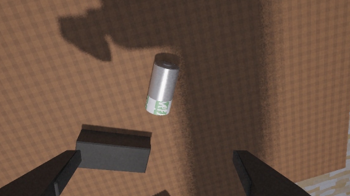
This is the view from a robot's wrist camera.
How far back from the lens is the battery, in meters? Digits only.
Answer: 0.211
